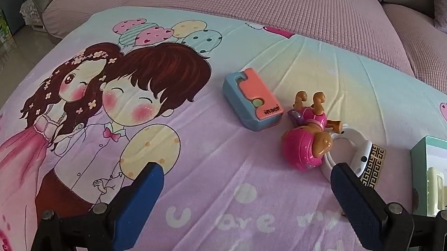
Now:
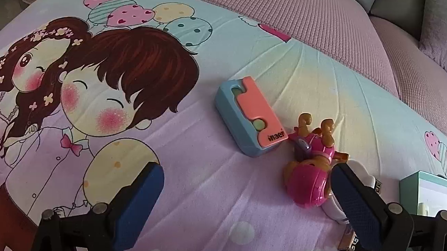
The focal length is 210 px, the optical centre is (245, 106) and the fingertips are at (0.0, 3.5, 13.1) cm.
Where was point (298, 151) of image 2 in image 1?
[294, 122]
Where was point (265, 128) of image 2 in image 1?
[262, 105]
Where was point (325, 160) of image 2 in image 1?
[317, 127]
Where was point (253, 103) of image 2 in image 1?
[253, 87]
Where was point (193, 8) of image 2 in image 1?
[205, 22]
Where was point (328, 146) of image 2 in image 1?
[318, 114]
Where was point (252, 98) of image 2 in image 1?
[252, 83]
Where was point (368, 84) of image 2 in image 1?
[372, 64]
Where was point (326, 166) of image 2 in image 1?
[313, 130]
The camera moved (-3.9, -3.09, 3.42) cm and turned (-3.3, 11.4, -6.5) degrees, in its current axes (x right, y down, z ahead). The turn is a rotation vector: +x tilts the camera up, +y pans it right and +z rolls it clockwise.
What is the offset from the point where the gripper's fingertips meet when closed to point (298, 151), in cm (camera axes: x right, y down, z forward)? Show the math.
Match in image 1: (294, 122)
Lens distortion: small
With the camera's turn undone = (294, 122) rotated by (3.3, -11.4, 6.5) degrees = (250, 113)
Parallax in x = 250 - 298 = -48 px
Pixels from centre = 250 - 245 = 5 px
Depth = (focal length · move right - pixels from centre · move ahead) / parallax = (210 · (-3.9) - 5 · 3.42) / (-48) = (-819 - 17.1) / (-48) = -836.1 / (-48) = 17.4 cm
Right of the camera ≈ 4.6 cm
Down from the camera ≈ 3.9 cm
From the fingertips = (right, down, depth) - fingertips = (4.6, 3.9, 17.4) - (0.0, 3.5, 13.1) = (4.6, 0.4, 4.3) cm
Would the fingertips close on that exact spot? no
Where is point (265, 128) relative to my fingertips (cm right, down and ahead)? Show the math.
Match in image 1: (262, 105)
Lens distortion: small
With the camera's turn undone = (262, 105) rotated by (3.3, -11.4, 6.5) degrees = (221, 92)
Parallax in x = 221 - 265 = -44 px
Pixels from centre = 221 - 245 = -24 px
Depth = (focal length · move right - pixels from centre · move ahead) / parallax = (210 · (-3.9) - (-24) · 3.42) / (-44) = (-819 - (-82.08)) / (-44) = -736.92 / (-44) = 16.7 cm
Right of the camera = (x - centre x) · depth / focal length = (265 - 245) · 16.7 / 210 = 1.6 cm
Down from the camera = (y - centre y) · depth / focal length = (128 - 106) · 16.7 / 210 = 1.7 cm
From the fingertips = (right, down, depth) - fingertips = (1.6, 1.7, 16.7) - (0.0, 3.5, 13.1) = (1.6, -1.8, 3.6) cm
Would the fingertips close on that exact spot? no
